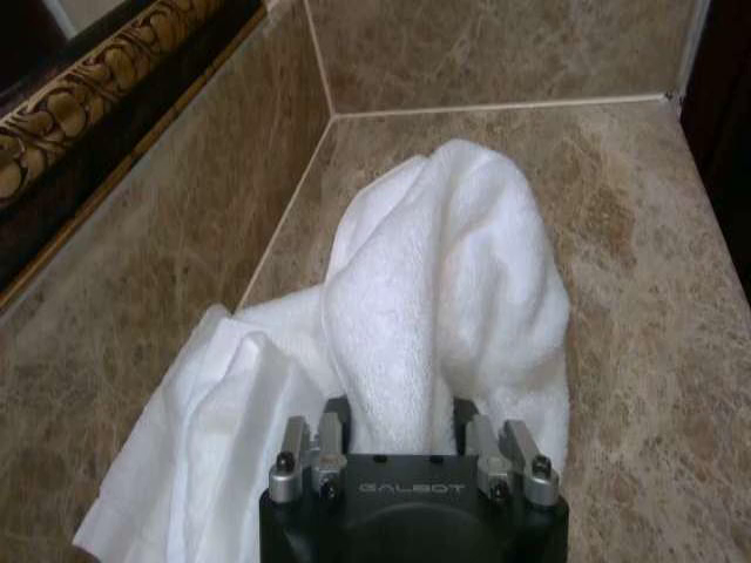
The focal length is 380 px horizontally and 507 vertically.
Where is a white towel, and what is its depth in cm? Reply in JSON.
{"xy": [439, 304], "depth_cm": 20.1}
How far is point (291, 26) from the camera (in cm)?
38.6
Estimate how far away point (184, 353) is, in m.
0.27
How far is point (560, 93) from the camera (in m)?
0.39
